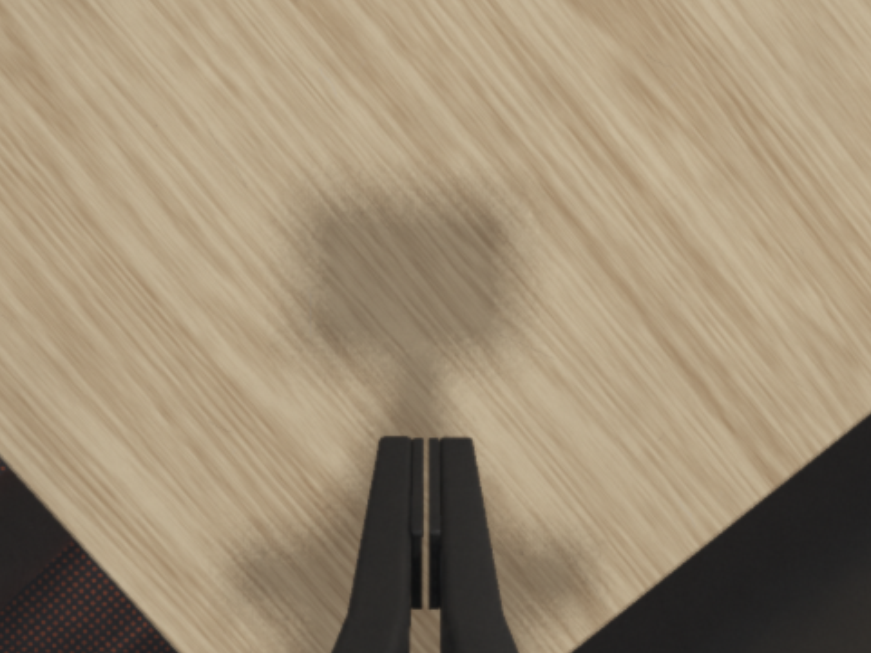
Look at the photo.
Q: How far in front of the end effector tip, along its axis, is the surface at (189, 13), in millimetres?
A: around 154 mm
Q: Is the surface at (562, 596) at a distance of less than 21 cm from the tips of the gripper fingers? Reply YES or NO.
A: YES
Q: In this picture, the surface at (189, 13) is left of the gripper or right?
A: left
